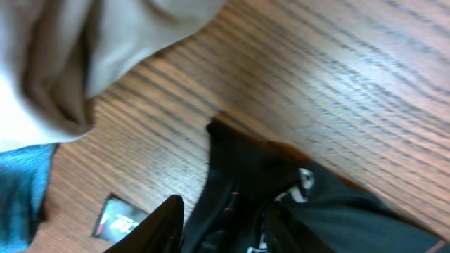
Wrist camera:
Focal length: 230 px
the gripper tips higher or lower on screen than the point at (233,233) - higher
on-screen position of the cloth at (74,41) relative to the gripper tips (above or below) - above
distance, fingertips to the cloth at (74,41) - 8 centimeters
